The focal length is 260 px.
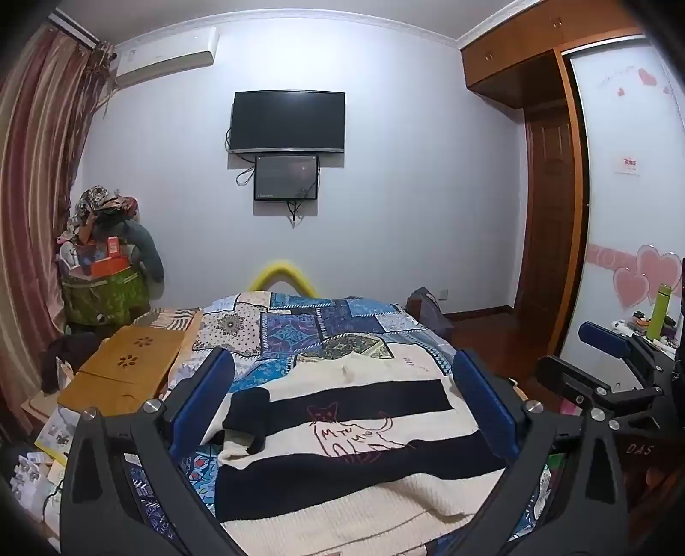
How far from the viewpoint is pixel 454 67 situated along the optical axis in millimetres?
1597

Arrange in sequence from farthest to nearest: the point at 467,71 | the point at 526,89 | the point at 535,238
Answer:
the point at 535,238 → the point at 467,71 → the point at 526,89

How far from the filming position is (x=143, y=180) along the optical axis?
1.358 m

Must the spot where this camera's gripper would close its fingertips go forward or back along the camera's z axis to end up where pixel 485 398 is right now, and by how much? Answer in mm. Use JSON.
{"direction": "back", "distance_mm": 51}

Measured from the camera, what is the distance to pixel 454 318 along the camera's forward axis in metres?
2.170

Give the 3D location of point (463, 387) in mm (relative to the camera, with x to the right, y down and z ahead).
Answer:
(52, 48, 98)

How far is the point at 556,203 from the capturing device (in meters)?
1.616

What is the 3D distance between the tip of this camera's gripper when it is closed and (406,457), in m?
0.257

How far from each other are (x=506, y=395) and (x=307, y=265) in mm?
1738

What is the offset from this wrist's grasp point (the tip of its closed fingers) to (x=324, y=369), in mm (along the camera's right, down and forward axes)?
(-41, 171, 422)

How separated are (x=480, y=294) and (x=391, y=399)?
6.908 feet

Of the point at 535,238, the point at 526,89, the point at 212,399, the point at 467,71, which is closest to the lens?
the point at 212,399

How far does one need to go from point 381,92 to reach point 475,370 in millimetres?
2026

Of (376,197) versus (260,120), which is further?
(376,197)

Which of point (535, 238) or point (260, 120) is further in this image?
point (535, 238)

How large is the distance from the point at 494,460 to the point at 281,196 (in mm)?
1612

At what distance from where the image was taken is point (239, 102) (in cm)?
132.9

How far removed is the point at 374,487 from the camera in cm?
23.2

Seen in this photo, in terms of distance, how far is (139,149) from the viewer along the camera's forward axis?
1286 millimetres

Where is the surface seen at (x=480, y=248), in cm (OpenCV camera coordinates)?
(119.5, -23.6, 207.6)

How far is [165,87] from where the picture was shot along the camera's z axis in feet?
3.947

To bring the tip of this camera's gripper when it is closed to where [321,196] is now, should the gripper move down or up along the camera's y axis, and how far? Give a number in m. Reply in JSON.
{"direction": "up", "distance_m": 0.558}

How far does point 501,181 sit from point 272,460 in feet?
8.278

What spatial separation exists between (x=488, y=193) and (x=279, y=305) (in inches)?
77.34

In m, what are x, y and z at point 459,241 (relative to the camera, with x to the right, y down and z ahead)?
(0.955, -0.279, 2.006)

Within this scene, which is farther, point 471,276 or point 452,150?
point 471,276

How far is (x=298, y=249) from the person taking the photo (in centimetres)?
174.1
